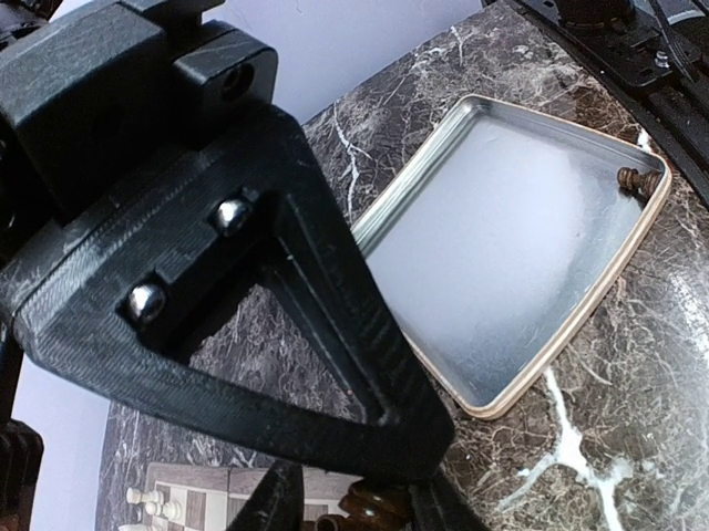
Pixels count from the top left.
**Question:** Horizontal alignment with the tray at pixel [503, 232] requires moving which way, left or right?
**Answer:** right

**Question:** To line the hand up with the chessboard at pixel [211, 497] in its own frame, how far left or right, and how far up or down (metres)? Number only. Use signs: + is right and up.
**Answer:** (-0.099, -0.155)

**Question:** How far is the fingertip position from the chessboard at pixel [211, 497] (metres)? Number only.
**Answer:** 0.199

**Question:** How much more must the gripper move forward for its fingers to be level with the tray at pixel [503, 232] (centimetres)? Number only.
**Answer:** 13.9

